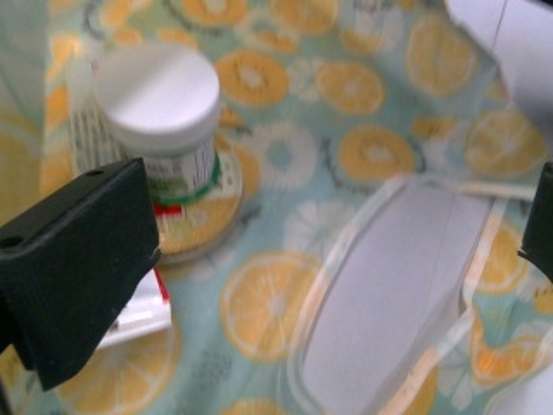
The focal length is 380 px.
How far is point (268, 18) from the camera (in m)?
0.269
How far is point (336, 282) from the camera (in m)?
0.188
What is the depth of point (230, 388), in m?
0.156
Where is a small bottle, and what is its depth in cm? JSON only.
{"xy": [158, 85], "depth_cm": 12.9}
